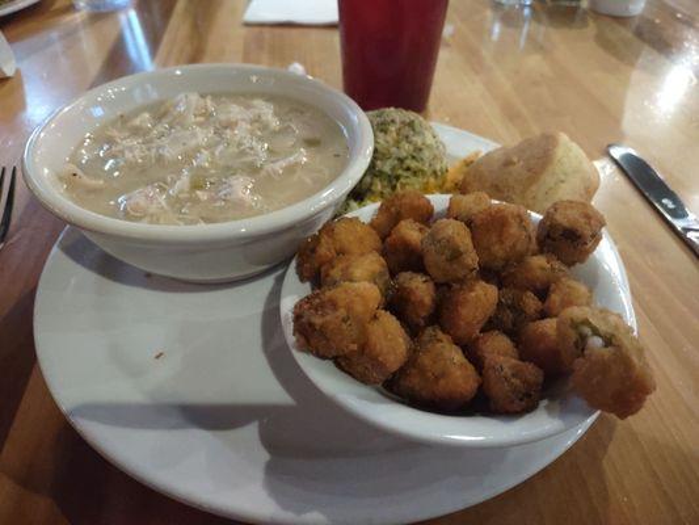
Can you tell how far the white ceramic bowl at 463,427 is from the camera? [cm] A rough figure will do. 27 cm
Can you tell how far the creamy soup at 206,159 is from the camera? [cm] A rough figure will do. 38 cm
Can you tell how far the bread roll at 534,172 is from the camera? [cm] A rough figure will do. 38 cm
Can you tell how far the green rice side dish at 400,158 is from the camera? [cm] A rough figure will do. 40 cm
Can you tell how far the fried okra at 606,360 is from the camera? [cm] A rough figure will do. 26 cm
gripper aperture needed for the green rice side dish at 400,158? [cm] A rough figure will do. 6 cm
